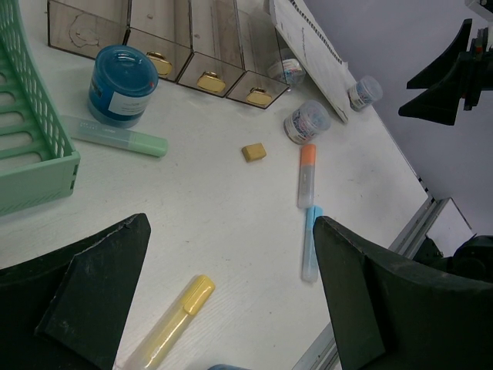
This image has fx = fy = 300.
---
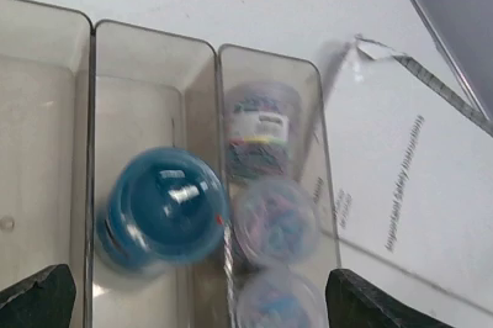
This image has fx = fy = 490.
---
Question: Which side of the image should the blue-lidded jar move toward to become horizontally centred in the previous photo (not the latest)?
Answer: Right

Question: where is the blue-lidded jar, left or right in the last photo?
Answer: Left

